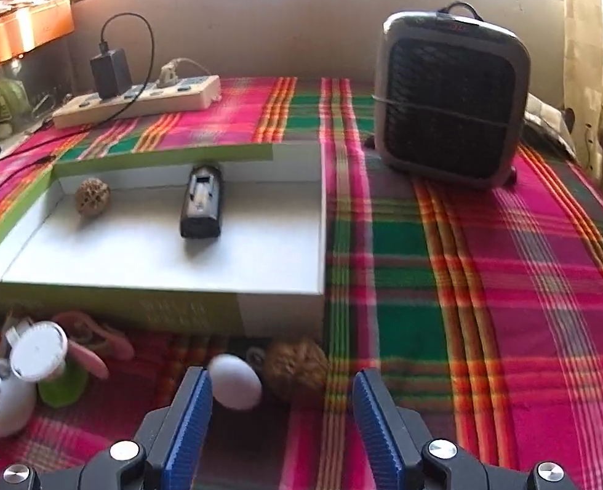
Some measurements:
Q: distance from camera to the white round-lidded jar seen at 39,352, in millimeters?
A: The depth is 142 millimeters.
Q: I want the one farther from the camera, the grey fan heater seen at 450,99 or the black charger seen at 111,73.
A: The black charger is farther.
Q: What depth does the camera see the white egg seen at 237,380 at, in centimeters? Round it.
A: Somewhere near 15 centimeters.
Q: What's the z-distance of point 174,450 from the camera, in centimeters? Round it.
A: Roughly 7 centimeters.
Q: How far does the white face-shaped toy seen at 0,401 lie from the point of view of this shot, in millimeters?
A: Roughly 133 millimeters from the viewpoint.
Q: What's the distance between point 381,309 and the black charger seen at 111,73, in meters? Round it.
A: Around 0.48 meters.
